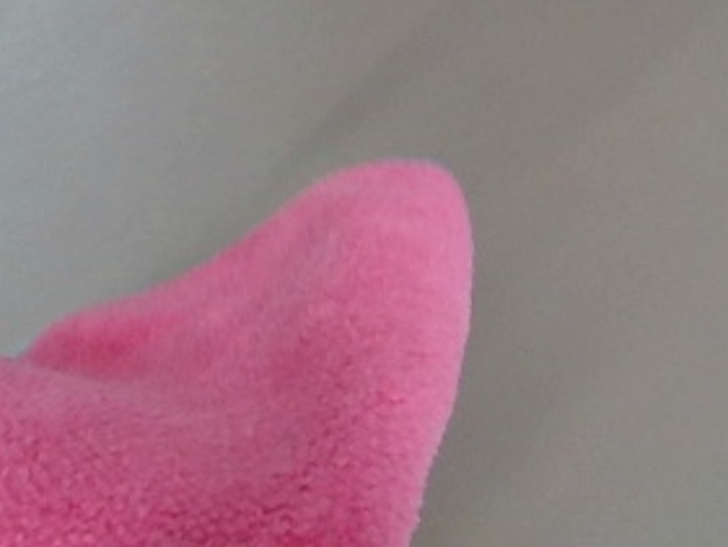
Estimate, in the real 3D scene, the distance from the towel at (x=187, y=473) to pixel (x=700, y=76). (in centimeters) Answer: 39.2 centimetres
please estimate depth for the towel at (x=187, y=473)
(in centimeters) Answer: 14.5 centimetres
Straight-line distance, pixel (x=37, y=537) to pixel (x=255, y=3), in centimeters? Answer: 30.6 centimetres
